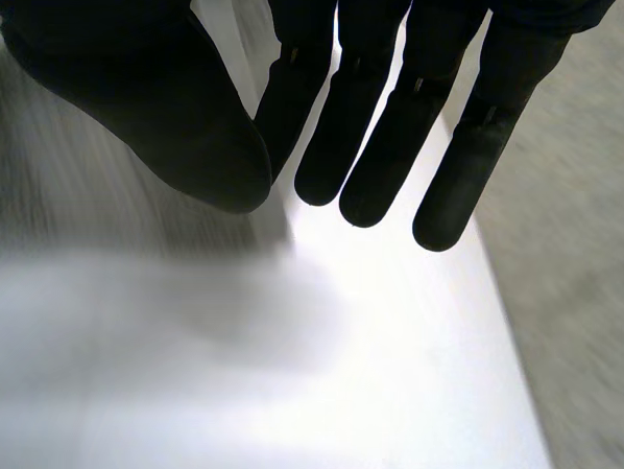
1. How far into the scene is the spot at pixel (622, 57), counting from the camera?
57.8 cm
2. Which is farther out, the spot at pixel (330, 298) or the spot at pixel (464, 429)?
The spot at pixel (464, 429)
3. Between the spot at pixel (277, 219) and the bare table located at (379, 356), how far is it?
12.5 cm
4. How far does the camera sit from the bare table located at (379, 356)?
29.8 cm
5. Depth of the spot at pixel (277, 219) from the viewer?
27.1 cm
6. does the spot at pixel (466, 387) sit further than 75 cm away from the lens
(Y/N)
N
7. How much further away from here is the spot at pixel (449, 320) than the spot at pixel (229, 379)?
21.7 cm
